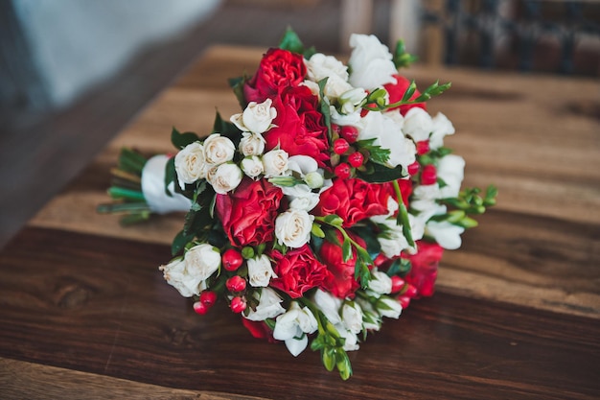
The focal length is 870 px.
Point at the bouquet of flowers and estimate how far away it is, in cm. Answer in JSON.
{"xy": [311, 200], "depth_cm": 66.4}
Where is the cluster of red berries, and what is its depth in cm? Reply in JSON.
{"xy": [230, 284], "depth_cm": 66.8}
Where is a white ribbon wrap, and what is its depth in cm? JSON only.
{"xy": [158, 188], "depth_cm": 84.9}
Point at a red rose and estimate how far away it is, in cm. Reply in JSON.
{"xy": [355, 200], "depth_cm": 68.4}
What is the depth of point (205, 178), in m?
0.67
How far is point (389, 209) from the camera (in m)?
0.70
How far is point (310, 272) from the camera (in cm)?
67.0
